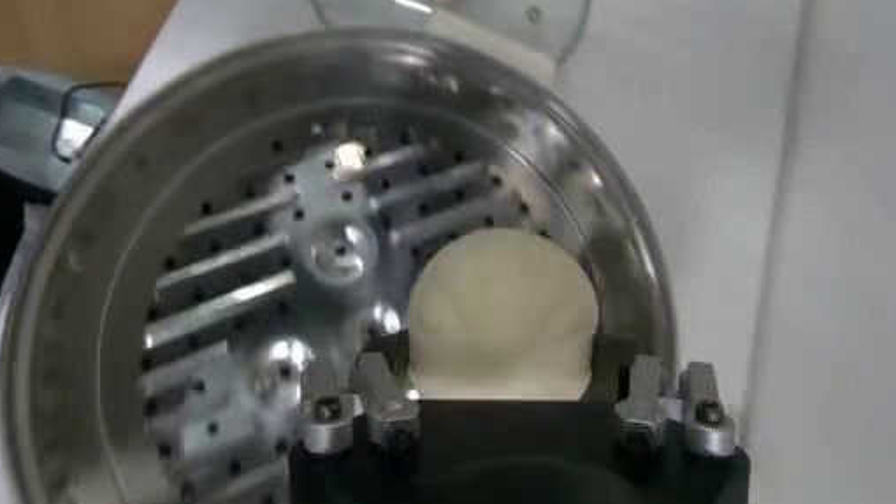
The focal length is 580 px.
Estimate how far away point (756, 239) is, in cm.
54.8
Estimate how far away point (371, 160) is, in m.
0.351
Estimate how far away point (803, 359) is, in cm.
46.4
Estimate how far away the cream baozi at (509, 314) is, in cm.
22.6
